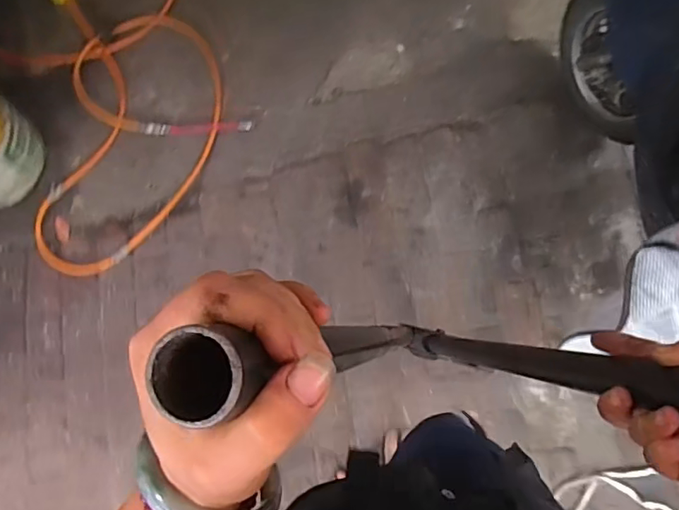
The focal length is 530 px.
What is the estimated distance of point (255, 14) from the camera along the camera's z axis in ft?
5.130

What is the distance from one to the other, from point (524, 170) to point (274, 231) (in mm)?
666

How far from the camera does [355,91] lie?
1.477 meters

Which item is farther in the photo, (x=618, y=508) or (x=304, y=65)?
(x=304, y=65)

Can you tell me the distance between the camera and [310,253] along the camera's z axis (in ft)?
4.527

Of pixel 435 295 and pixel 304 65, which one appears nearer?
pixel 435 295

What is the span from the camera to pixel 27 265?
4.444 ft

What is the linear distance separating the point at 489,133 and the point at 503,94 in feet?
0.370

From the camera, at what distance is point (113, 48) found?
147.2 cm

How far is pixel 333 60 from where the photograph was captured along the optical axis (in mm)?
1521

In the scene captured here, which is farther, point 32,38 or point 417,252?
point 32,38

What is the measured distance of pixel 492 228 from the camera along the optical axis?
138.3cm

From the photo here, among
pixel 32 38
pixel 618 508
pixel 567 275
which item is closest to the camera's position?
pixel 618 508

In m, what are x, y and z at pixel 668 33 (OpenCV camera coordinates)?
(0.551, -0.370, 0.943)

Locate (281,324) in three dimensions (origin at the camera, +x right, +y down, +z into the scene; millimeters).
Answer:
(-20, 24, 180)

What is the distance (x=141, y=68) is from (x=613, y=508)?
161.7 centimetres

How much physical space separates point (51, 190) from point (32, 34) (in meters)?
0.486

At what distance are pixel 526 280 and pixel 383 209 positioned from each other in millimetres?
398

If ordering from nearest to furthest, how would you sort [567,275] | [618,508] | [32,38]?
[618,508] → [567,275] → [32,38]

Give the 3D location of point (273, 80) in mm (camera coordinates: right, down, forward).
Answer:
(-185, -476, 1484)

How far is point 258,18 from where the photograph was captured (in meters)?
1.562

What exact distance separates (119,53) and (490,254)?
3.753ft

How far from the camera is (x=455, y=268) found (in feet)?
4.426
